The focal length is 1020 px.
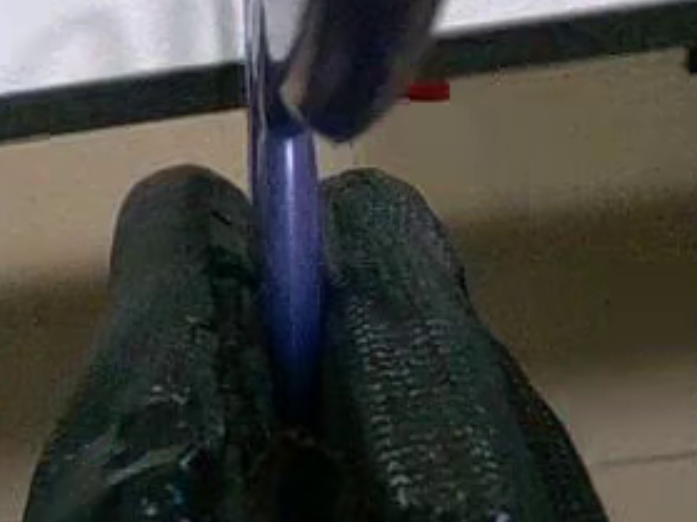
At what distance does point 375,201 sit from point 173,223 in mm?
17

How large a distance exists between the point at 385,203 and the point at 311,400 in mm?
20

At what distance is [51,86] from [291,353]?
0.592 feet

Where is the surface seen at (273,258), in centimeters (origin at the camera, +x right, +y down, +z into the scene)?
(-0.6, 0.0, 7.5)

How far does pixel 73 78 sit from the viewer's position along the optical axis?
0.23m

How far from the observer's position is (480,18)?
0.24 m

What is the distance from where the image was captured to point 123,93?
23.5cm

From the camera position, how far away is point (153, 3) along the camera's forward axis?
253 mm

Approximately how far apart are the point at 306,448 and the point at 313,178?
0.02 meters

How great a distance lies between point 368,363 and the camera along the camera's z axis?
0.07 m

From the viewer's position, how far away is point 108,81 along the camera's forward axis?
23.3 cm

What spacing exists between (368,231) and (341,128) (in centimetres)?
2.2

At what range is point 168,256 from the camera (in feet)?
0.24

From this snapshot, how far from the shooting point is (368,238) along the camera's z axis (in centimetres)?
7.8

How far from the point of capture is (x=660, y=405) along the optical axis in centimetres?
95.5

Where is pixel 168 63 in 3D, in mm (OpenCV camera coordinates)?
(-43, -47, 236)

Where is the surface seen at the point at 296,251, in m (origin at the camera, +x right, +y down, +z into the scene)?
(-0.004, -0.001, 0.075)
